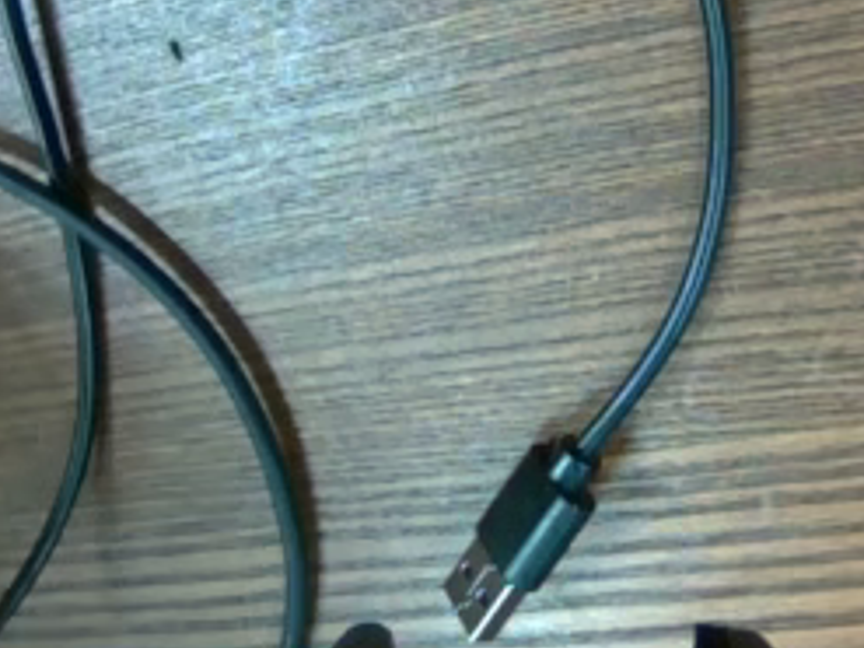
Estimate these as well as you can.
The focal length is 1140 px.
The plug at pixel x=543, y=506 — how wide is it in reality?
The plug at pixel x=543, y=506 is approximately 1.3 centimetres in width.

